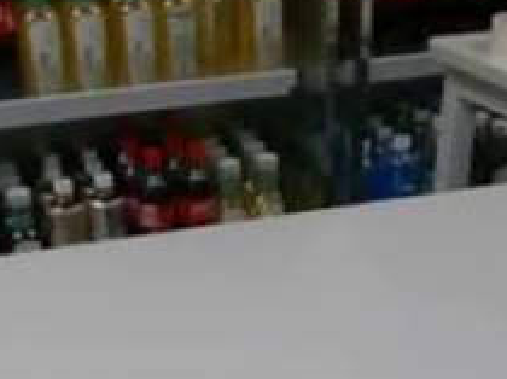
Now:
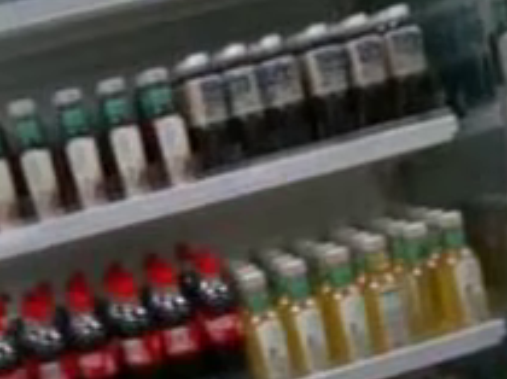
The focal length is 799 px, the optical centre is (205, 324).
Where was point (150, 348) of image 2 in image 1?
out of view
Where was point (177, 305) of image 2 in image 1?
out of view
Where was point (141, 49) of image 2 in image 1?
out of view
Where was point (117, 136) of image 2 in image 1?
out of view
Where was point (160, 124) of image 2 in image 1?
out of view
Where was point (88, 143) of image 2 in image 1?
out of view
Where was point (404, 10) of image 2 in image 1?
out of view
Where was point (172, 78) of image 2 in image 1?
out of view
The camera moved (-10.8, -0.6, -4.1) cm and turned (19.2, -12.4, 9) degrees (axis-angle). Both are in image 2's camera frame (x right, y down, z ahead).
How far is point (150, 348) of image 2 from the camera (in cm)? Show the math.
Same point in image 1: out of view, so can't triangulate
Estimated depth ≈ 128.4 cm
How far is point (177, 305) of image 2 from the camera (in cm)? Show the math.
Same point in image 1: out of view, so can't triangulate
Estimated depth ≈ 129.4 cm
